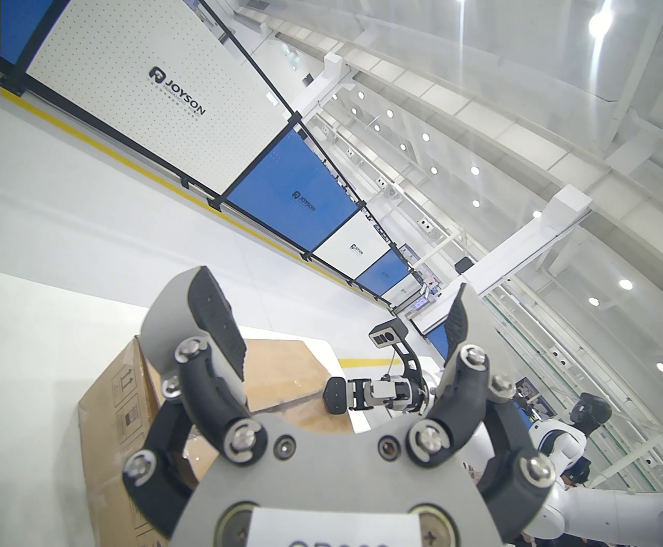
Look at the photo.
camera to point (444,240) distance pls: 6.94 meters.
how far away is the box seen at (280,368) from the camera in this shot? 0.42 meters.
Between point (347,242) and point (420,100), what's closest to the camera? Point (347,242).
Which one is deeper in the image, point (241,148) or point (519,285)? Point (519,285).
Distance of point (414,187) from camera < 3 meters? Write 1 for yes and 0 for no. 0
